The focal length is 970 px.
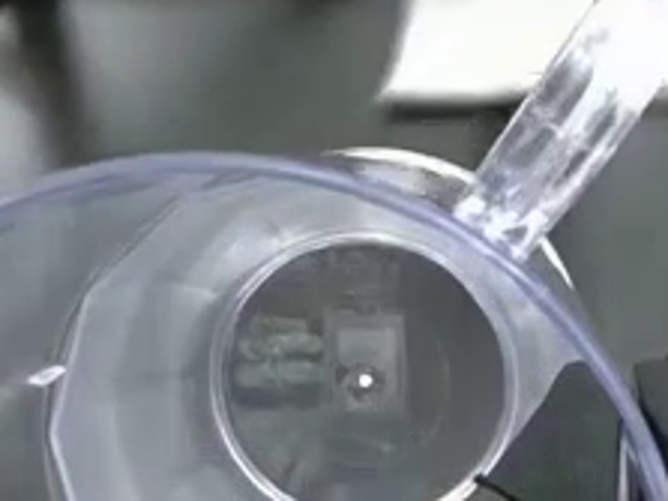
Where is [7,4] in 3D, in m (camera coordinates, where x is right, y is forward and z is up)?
(-0.220, 0.723, 0.171)

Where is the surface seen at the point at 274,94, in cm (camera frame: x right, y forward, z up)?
(-3.1, 57.6, 9.0)

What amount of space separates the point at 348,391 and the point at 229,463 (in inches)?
0.83

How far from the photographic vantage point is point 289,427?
0.499ft

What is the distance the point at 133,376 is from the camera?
0.15 m

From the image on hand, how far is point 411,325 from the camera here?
0.15 meters

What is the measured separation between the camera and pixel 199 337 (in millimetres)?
153

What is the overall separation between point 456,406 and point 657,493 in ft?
0.21

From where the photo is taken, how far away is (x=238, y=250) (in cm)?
14.9

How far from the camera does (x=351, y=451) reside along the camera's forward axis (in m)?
0.15

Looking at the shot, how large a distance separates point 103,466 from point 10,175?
426 mm

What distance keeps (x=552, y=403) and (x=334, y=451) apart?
2.62 inches

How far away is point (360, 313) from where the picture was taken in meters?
0.15

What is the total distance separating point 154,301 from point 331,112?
413mm

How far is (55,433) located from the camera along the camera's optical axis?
147 mm

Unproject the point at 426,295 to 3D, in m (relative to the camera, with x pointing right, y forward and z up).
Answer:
(0.015, 0.149, -0.007)

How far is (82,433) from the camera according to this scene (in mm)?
148
